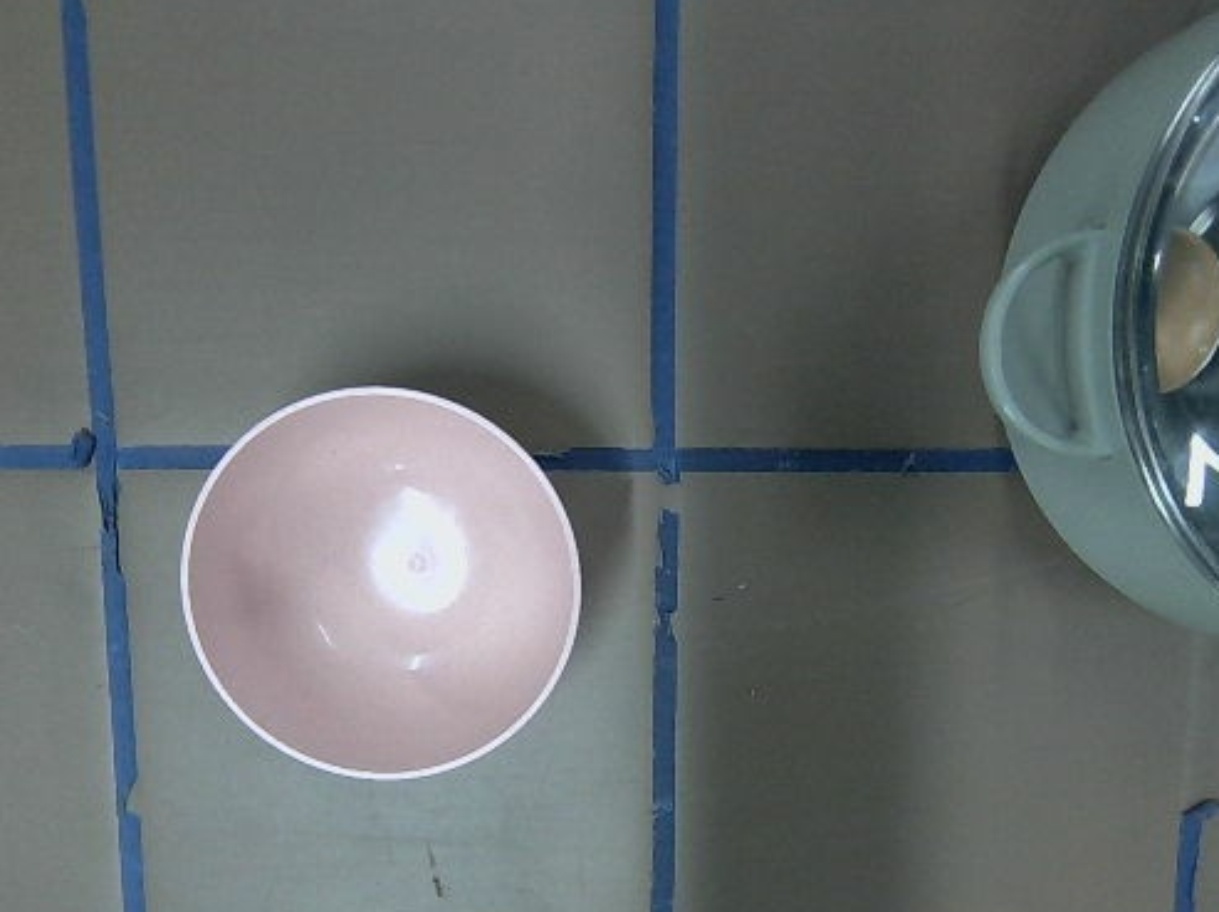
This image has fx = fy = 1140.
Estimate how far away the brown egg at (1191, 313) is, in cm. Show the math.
Real span: about 5.2 cm
Edge pixels: (1187, 380), (1197, 235)
Apparent span = sqrt((1197 - 1187)^2 + (380 - 235)^2) = 145 px
Depth = focal length * real span / apparent span = 1140 * 5.2 / 145 = 40.9 cm
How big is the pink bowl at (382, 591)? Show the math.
Real span: about 14.8 cm
Edge pixels: (181, 583), (579, 583)
Apparent span = 579 - 181 = 398 px
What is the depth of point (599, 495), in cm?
49.0
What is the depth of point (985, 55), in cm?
46.2
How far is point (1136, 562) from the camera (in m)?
0.400
